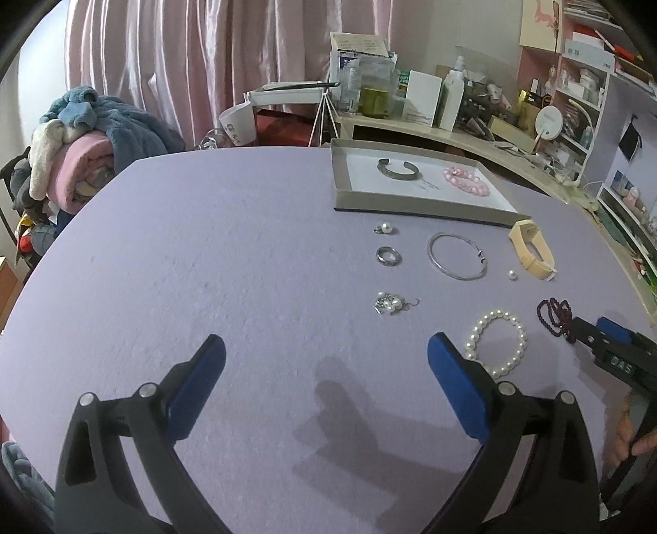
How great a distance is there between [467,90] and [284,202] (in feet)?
3.286

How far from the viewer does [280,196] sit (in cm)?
30.2

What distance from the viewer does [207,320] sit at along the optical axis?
0.588 ft

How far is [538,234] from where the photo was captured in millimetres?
249

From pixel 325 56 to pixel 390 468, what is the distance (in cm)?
116.9

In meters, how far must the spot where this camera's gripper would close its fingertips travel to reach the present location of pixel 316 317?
0.059

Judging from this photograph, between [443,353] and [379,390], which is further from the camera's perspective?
[379,390]

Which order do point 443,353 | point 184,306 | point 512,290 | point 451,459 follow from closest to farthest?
1. point 443,353
2. point 451,459
3. point 184,306
4. point 512,290

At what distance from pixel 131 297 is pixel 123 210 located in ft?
0.633

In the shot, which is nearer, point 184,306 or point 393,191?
point 184,306

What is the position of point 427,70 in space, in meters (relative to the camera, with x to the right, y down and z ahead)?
(0.446, -0.884, 0.797)

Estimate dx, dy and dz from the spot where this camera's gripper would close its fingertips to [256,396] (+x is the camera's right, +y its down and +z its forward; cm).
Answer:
(-4.6, 4.8, 1.3)

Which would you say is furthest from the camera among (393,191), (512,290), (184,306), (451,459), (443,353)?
(393,191)

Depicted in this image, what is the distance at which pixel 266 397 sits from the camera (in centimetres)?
14.4

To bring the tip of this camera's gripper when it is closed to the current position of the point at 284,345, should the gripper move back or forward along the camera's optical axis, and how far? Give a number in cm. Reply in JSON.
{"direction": "forward", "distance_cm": 4.1}

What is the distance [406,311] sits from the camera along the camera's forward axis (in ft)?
0.642

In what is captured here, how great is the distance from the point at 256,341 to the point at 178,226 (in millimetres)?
181

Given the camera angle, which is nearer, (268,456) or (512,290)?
(268,456)

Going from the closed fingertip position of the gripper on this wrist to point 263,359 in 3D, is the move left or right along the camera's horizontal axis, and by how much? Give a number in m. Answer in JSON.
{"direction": "left", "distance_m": 0.044}

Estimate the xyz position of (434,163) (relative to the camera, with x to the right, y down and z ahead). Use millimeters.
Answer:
(200, -197, 413)

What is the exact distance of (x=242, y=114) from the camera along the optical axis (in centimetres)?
53.9

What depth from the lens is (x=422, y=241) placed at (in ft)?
0.846

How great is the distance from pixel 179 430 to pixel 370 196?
0.877ft

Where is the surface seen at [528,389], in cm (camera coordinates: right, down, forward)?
(16.9, 10.1, 14.2)

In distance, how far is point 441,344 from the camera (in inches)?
3.81

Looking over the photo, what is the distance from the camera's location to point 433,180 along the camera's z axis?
1.202ft

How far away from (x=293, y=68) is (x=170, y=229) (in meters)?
0.891
